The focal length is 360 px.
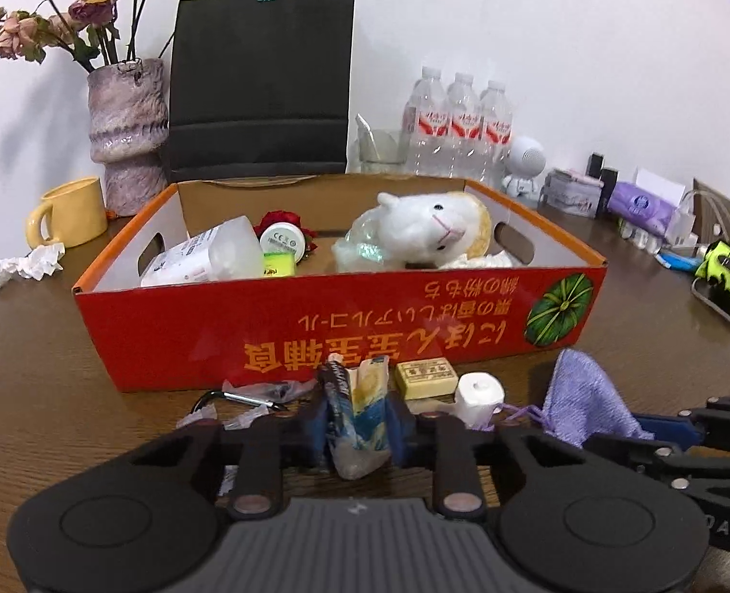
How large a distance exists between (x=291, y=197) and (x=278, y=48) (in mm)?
237

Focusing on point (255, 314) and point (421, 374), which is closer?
point (255, 314)

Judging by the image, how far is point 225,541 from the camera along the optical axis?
4.5 cm

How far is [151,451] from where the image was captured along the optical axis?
0.237 feet

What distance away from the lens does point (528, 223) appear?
0.980ft

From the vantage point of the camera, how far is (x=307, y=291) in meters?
0.17

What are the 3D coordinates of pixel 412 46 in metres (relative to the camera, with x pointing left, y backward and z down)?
(-0.083, -0.509, -0.433)

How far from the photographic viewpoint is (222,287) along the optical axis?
15.4 cm

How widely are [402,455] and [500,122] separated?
24.43 inches

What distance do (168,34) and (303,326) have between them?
59.2cm

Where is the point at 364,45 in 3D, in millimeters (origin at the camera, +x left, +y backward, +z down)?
(-1, -498, -422)

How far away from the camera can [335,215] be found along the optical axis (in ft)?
1.26

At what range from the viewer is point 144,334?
0.16m

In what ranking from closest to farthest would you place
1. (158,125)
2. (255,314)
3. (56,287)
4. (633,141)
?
(255,314) < (56,287) < (158,125) < (633,141)

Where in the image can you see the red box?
(178, 345)

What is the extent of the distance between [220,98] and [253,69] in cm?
6.0

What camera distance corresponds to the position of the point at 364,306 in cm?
17.9

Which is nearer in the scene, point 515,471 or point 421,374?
point 515,471
